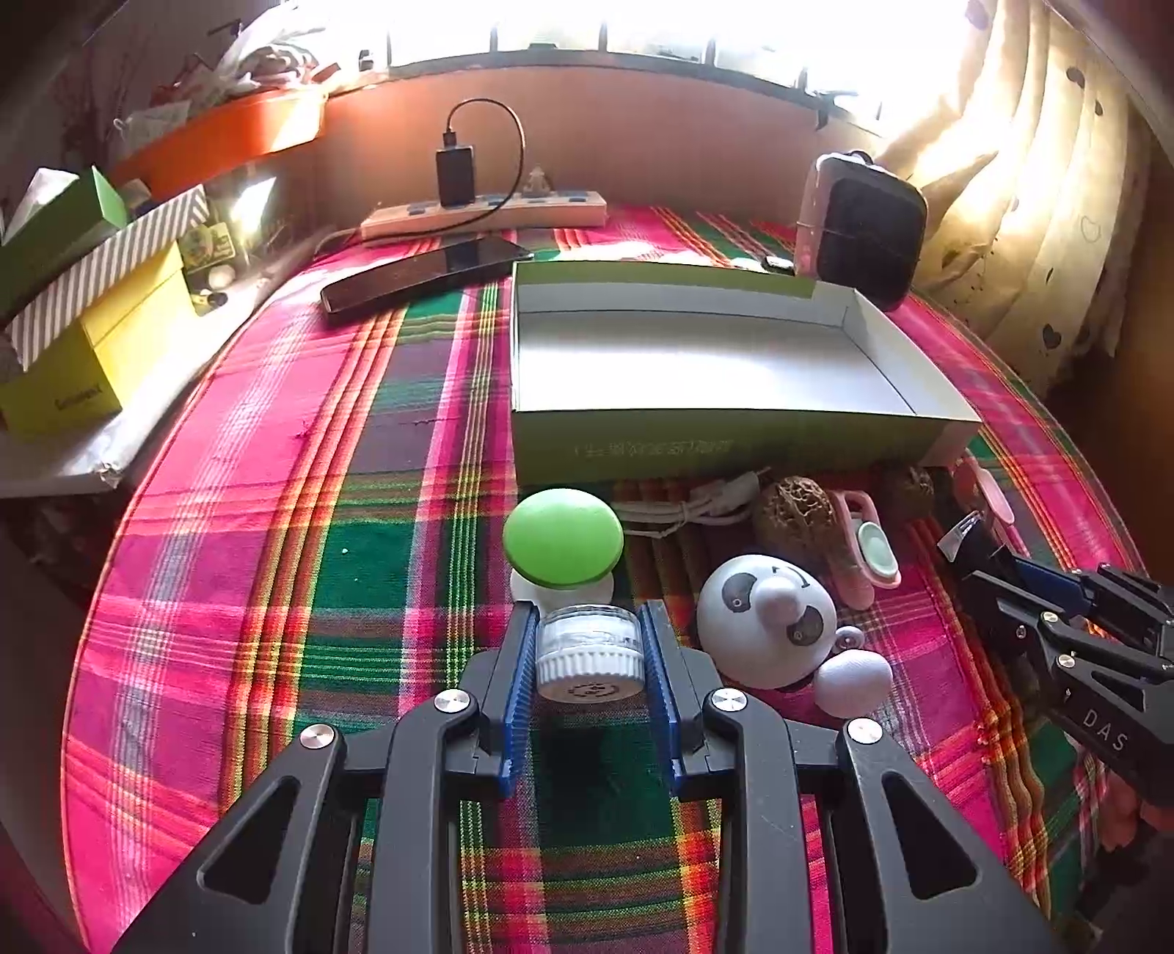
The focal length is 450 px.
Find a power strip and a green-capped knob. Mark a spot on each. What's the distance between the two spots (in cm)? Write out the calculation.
Power strip: pixel (560, 210), depth ≈ 38.8 cm
Green-capped knob: pixel (564, 538), depth ≈ 12.4 cm
Offset across the image ≈ 30.2 cm
Depth offset = 38.8 - 12.4 = 26.4 cm
Total distance = √(offset across the image² + depth offset²) = √(30.2² + 26.4²) = 40.1 cm
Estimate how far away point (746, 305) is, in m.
0.27
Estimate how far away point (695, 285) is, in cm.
25.7
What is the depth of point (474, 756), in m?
0.07
